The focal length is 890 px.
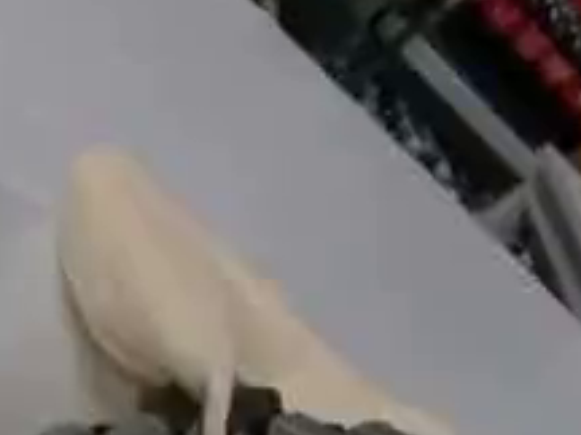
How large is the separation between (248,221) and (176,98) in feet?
0.223

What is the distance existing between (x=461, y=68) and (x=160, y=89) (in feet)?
3.842

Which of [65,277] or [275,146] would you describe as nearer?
[65,277]

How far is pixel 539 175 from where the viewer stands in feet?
4.497

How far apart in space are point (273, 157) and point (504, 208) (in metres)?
1.003

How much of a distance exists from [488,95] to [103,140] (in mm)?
1300

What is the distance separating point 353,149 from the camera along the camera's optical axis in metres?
0.574

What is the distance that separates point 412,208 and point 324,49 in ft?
2.635

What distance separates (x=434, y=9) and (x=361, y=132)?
2.481 feet

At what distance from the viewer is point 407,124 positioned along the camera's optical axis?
161.4 cm

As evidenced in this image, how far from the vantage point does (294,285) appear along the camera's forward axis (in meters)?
0.387

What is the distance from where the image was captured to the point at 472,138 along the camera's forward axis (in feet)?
5.722

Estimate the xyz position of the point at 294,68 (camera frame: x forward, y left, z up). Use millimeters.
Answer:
(575, -1, 96)

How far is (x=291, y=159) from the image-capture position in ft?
1.556

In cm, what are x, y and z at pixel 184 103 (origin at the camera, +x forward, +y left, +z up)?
(40.8, 5.0, 5.3)

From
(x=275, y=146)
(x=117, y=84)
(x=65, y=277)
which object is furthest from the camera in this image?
(x=275, y=146)

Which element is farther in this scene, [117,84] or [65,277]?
[117,84]

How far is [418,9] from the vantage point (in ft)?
4.313

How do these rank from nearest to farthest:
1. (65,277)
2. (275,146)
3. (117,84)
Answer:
(65,277) < (117,84) < (275,146)

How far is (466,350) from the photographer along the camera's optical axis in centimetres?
51.7

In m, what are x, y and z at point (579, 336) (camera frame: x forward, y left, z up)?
(0.763, -0.229, -0.096)

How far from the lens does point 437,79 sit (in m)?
1.475
